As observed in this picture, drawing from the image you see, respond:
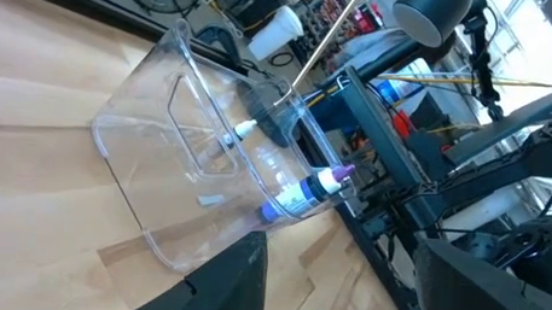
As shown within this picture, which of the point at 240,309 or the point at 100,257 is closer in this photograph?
the point at 240,309

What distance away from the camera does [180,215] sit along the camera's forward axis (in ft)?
0.898

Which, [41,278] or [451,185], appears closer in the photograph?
[41,278]

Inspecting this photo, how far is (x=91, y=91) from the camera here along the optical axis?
0.911 ft

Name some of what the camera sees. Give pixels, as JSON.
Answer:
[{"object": "tub", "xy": [197, 167]}]

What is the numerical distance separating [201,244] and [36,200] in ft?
0.342

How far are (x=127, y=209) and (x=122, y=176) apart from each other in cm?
2.4

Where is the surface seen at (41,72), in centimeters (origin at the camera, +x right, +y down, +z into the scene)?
(-14.3, -5.0, 25.4)

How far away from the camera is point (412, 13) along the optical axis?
58.6 cm

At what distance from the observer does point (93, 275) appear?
0.202 meters

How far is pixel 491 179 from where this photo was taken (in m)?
0.625

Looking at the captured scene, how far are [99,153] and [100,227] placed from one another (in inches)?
2.06

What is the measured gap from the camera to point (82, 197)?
224mm

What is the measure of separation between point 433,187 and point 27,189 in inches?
25.57

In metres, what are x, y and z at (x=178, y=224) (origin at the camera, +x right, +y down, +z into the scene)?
(-0.065, 0.047, 0.267)

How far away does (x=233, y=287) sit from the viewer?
7.1 cm

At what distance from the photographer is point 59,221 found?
0.206 metres

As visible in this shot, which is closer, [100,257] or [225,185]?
[100,257]
